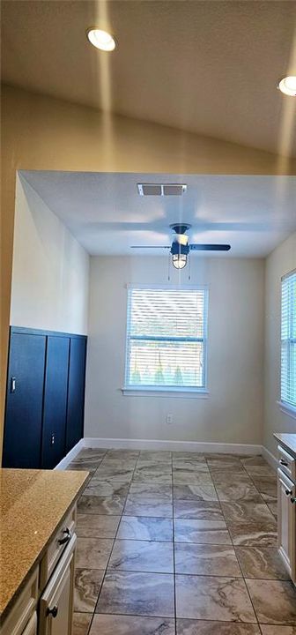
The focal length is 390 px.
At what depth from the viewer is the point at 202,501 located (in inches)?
144

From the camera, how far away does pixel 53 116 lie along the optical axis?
268cm

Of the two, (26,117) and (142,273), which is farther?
(142,273)

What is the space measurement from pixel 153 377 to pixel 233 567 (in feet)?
9.96

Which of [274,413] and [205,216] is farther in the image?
[274,413]

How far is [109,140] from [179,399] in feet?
12.0

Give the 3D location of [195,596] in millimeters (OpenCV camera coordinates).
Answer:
(274, 1618, 2258)

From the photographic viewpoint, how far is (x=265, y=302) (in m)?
5.32

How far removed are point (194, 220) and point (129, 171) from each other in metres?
1.21

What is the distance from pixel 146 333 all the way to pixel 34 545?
4384 millimetres

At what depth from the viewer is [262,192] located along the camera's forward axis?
2957 mm

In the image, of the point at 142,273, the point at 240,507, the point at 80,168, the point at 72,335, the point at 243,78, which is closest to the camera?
the point at 243,78

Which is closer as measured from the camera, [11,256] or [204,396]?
[11,256]

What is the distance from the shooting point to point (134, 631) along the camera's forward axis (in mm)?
1980

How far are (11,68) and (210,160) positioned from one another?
4.50 feet

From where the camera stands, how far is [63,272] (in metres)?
4.12

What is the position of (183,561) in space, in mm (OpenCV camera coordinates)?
(242, 1651, 2637)

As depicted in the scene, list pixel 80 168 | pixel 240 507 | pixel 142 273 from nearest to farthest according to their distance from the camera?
1. pixel 80 168
2. pixel 240 507
3. pixel 142 273

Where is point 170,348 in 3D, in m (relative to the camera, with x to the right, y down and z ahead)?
(0.32, 0.44, 5.47)

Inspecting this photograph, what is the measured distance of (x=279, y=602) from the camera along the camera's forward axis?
2.23 m

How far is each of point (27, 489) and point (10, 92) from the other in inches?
99.4

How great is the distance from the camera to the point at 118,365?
17.9 feet

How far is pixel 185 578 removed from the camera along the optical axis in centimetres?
243
